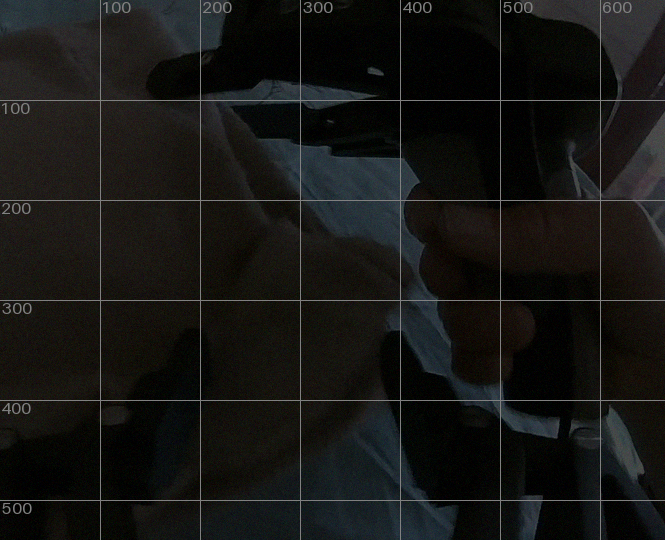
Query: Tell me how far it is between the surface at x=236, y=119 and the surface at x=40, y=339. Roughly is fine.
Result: 12 centimetres
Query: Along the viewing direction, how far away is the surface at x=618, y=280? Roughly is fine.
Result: 10 centimetres
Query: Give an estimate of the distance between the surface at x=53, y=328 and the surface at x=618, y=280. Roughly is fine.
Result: 17 centimetres
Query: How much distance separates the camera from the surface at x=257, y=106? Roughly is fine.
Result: 18 centimetres
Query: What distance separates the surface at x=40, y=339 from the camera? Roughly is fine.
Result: 10 centimetres
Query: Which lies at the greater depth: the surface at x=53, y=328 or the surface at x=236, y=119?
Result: The surface at x=236, y=119
